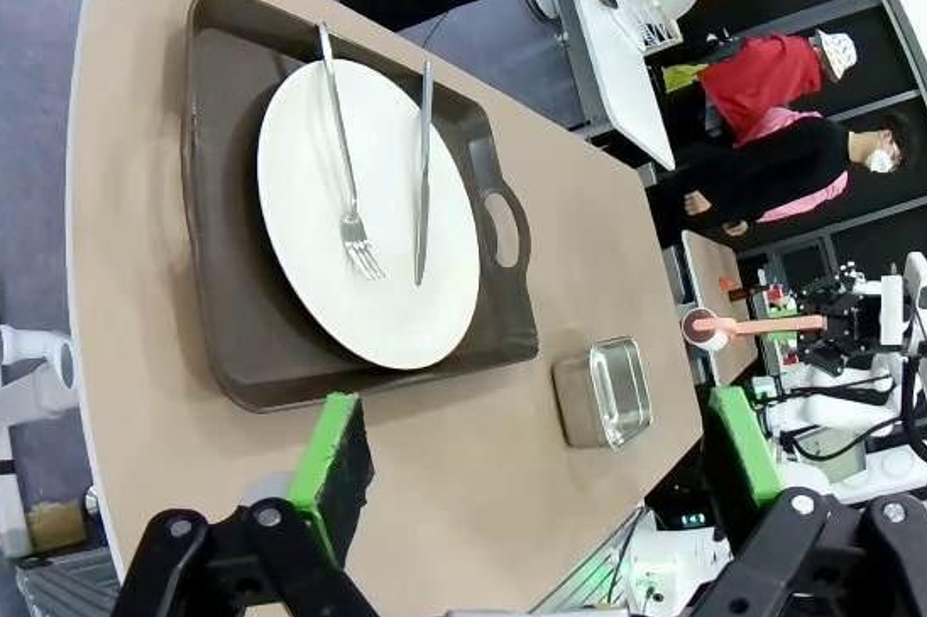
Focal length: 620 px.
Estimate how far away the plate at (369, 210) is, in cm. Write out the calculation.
Physical span ≈ 25.1 cm
Edge pixels: (296, 72), (440, 359)
Span in pixels = √((440 − 296)² + (359 − 72)²) = 321 px
Depth = focal length × physical span / span in pixels = 620 × 25.1 / 321 = 48.5 cm
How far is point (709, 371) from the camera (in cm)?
215.6
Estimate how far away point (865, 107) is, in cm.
385.7
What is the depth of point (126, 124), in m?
0.31
